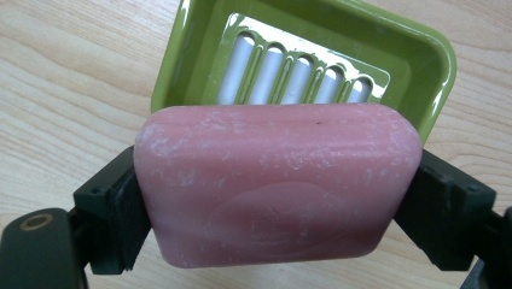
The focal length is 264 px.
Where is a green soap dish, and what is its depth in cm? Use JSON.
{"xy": [416, 45], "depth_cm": 12.0}
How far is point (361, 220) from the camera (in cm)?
7.2
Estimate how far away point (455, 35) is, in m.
0.150
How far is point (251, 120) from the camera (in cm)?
6.5
